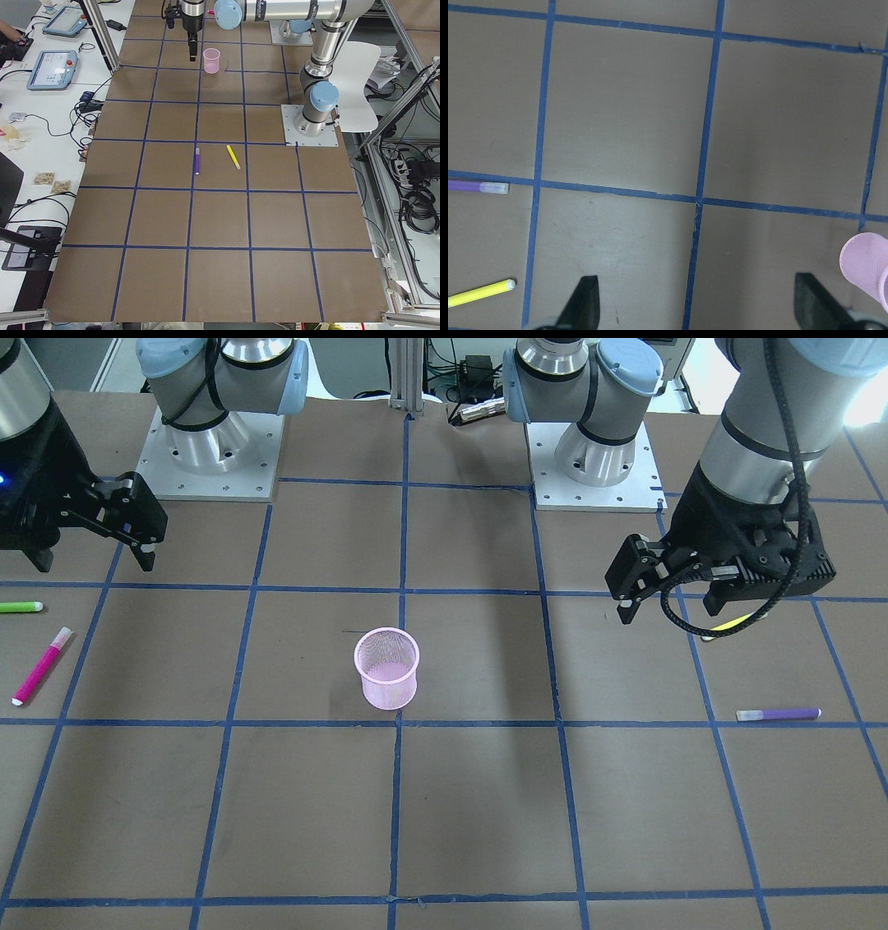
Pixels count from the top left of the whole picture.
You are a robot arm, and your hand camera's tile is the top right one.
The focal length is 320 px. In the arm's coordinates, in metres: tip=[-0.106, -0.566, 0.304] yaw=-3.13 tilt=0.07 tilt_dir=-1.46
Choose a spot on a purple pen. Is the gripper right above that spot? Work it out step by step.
Purple pen: pixel (475, 186)
Where the gripper would land: (679, 196)
Error right in the image: about -0.300 m
Error up in the image: about 0.017 m
Image right, in the arm's axes = (cos(yaw), sin(yaw)) = (cos(-3.13), sin(-3.13)) = (-1.000, -0.012)
Image up, in the arm's axes = (-sin(yaw), cos(yaw)) = (0.012, -1.000)
Move = error right * image right + error up * image up = -0.300 * (-1.000, -0.012) + 0.017 * (0.012, -1.000) = (0.300, -0.013) m
New position = tip + move = (-0.106, -0.566) + (0.300, -0.013) = (0.194, -0.579) m
Length of the move = sqrt(0.300^2 + (-0.013)^2) = 0.300 m
Lined up (within 0.02 m)? 0.300 >= 0.02, so no
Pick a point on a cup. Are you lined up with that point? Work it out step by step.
Cup: pixel (866, 269)
Where the gripper would land: (679, 196)
Error right in the image: about 0.252 m
Error up in the image: about -0.095 m
Image right, in the arm's axes = (cos(yaw), sin(yaw)) = (cos(-3.13), sin(-3.13)) = (-1.000, -0.012)
Image up, in the arm's axes = (-sin(yaw), cos(yaw)) = (0.012, -1.000)
Move = error right * image right + error up * image up = 0.252 * (-1.000, -0.012) + (-0.095) * (0.012, -1.000) = (-0.253, 0.092) m
New position = tip + move = (-0.106, -0.566) + (-0.253, 0.092) = (-0.359, -0.474) m
Length of the move = sqrt((-0.253)^2 + 0.092^2) = 0.269 m
Lined up (within 0.02 m)? 0.269 >= 0.02, so no
